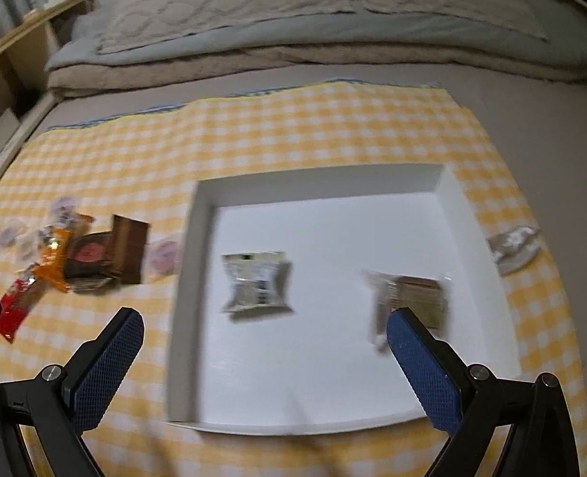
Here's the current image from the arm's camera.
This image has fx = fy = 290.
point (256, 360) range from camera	267 millimeters.
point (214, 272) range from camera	321 millimeters.
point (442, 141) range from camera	421 millimeters.
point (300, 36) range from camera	582 millimeters.
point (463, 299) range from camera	287 millimeters.
